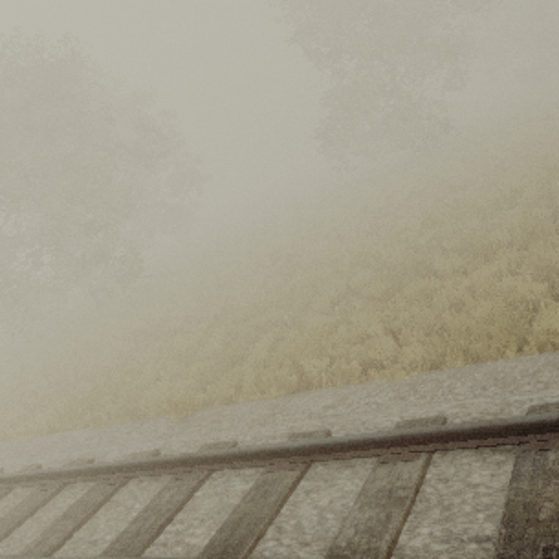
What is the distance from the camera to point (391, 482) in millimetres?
5368

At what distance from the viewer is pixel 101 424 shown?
443 inches

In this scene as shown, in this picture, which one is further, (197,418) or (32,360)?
(32,360)

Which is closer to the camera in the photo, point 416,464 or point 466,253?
point 416,464

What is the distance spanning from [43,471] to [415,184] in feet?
59.6

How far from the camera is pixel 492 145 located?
25.4m

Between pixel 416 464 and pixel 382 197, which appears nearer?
pixel 416 464

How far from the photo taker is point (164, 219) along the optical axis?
34764 mm

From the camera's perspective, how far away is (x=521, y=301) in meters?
8.67

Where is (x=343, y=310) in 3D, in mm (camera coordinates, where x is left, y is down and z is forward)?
(-1418, 584, 12670)

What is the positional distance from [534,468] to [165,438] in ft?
19.4

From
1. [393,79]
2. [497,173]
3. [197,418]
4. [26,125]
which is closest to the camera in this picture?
[197,418]

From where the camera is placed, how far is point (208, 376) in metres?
11.6

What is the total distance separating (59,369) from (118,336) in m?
1.88

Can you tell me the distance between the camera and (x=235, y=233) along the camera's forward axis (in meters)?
33.3

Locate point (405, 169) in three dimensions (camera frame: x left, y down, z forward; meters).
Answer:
(-6.57, -5.76, 29.23)

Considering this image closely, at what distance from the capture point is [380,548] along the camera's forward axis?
15.4 feet

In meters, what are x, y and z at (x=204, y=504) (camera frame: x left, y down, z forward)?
(0.74, 2.29, 6.64)

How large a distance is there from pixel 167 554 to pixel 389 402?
283 cm

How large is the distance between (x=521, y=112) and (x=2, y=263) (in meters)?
27.2

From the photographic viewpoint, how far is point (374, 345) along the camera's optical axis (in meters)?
9.41

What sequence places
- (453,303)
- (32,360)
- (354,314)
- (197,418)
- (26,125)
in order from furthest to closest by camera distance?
(26,125) → (32,360) → (354,314) → (453,303) → (197,418)

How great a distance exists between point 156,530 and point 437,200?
1528cm
